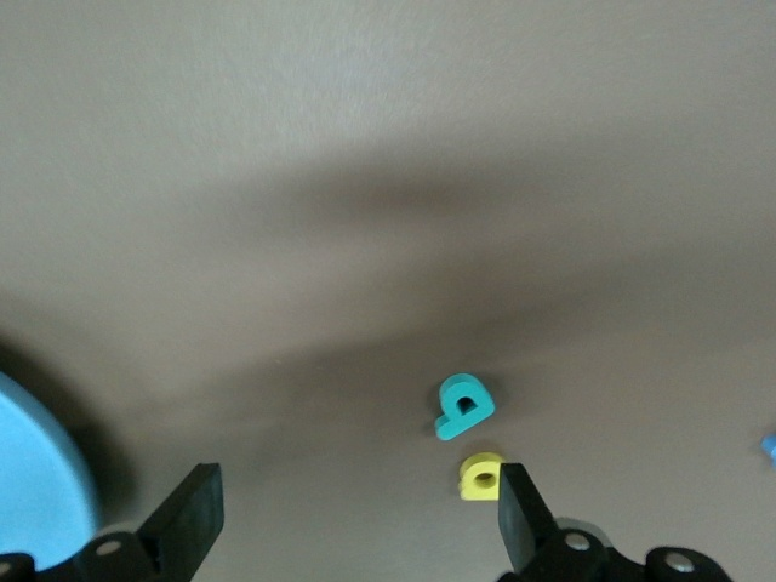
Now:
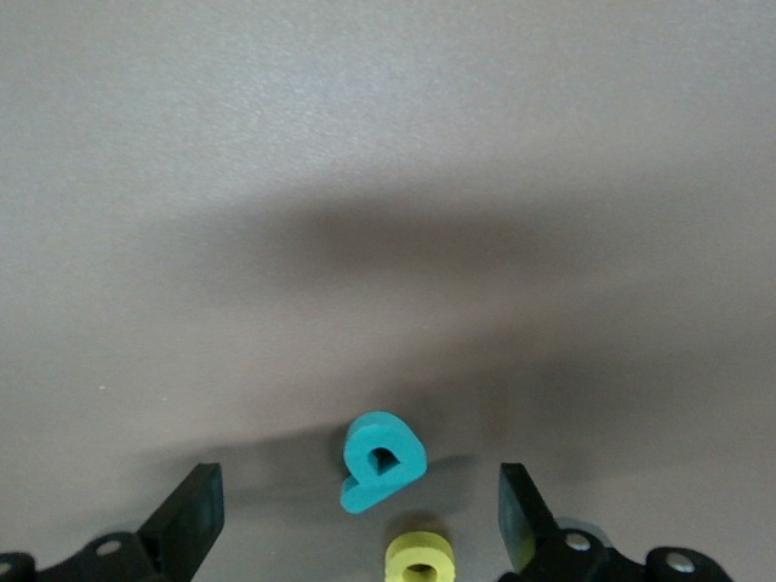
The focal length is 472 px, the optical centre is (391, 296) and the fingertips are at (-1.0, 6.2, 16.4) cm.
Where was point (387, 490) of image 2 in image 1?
[468, 424]
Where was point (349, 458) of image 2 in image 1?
[444, 404]
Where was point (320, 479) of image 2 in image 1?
[419, 418]
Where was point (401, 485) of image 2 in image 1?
[478, 421]
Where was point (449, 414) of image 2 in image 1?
[508, 367]
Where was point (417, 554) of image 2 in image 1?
[484, 466]
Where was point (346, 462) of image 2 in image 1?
[441, 406]
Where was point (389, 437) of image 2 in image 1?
[470, 390]
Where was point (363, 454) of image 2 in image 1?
[453, 401]
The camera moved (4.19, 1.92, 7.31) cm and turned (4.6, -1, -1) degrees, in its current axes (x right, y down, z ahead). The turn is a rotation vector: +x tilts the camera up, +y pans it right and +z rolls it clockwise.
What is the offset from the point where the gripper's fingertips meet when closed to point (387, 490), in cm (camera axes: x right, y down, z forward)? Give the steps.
Match in image 1: (468, 424)
Lens distortion: small
Corrected for the turn = (468, 424) rotated by (-4.6, 1, 1) degrees = (476, 468)
Disparity in x = 476 − 387 = 89 px
Pixels from centre = 476 − 391 = 85 px
Depth = (focal length × move right − pixels from centre × move ahead) / disparity = (472 × 4.19 − 85 × 7.31) / 89 = (1977.68 − 621.35) / 89 = 1356.33 / 89 = 15.2 cm
Right of the camera = (x − centre x) × depth / focal length = (387 − 391) × 15.2 / 472 = -0.1 cm
Down from the camera = (y − centre y) × depth / focal length = (490 − 296) × 15.2 / 472 = 6.2 cm
From the fingertips = (right, down, depth) − fingertips = (-0.1, 6.2, 15.2) − (-1.0, 6.2, 16.4) = (0.9, 0.0, -1.2) cm
Between the fingers? yes
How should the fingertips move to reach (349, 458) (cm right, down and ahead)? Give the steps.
Match in image 1: (444, 404)
Lens distortion: small
Corrected for the turn = (444, 404) rotated by (-4.6, 1, 1) degrees = (451, 446)
Disparity in x = 451 − 349 = 102 px
Pixels from centre = 451 − 391 = 60 px
Depth = (focal length × move right − pixels from centre × move ahead) / disparity = (472 × 4.19 − 60 × 7.31) / 102 = (1977.68 − 438.6) / 102 = 1539.08 / 102 = 15.1 cm
Right of the camera = (x − centre x) × depth / focal length = (349 − 391) × 15.1 / 472 = -1.3 cm
Down from the camera = (y − centre y) × depth / focal length = (458 − 296) × 15.1 / 472 = 5.2 cm
From the fingertips = (right, down, depth) − fingertips = (-1.3, 5.2, 15.1) − (-1.0, 6.2, 16.4) = (-0.3, -1.0, -1.3) cm
Between the fingers? maybe
